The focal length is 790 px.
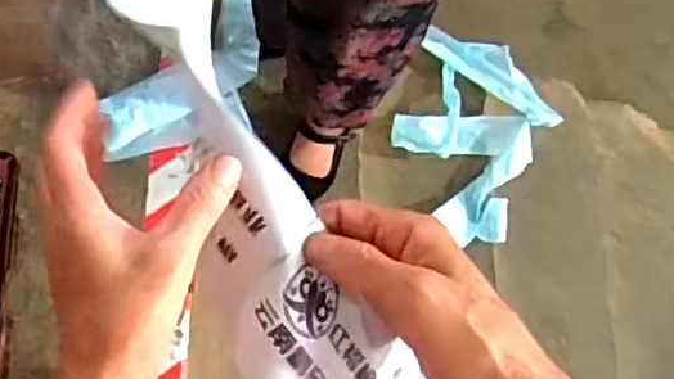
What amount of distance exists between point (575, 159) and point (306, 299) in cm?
135.9

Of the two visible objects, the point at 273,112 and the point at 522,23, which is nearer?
the point at 273,112

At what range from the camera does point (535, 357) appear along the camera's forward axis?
35.2 cm

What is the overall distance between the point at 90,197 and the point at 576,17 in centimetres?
237.1

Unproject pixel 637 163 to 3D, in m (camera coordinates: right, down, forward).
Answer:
(0.659, -0.062, 1.858)

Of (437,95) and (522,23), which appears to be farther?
(522,23)

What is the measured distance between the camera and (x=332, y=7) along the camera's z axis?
0.91 metres

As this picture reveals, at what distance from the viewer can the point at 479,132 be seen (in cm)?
150.2

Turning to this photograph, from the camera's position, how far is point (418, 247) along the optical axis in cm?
36.6

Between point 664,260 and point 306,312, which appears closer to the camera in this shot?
point 306,312

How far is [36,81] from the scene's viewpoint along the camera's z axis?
1141 millimetres

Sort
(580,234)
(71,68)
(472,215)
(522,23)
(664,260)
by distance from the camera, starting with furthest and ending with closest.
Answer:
(522,23), (664,260), (580,234), (472,215), (71,68)

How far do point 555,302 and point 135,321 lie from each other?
1.37m

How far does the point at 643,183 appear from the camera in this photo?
185.2cm

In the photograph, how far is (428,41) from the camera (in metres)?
1.51

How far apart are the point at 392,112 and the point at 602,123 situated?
61.6cm

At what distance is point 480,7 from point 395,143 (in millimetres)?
1295

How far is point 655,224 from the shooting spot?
183.2 cm

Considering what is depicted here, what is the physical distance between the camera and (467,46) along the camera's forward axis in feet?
4.96

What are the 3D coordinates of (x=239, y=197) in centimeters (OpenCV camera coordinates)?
(-4.6, 0.3, 37.0)

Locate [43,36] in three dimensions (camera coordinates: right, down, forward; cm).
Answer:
(-44.7, -23.3, 114.0)

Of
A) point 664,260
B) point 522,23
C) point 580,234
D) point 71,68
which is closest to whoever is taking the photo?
point 71,68

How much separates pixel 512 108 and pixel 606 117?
44.5 cm
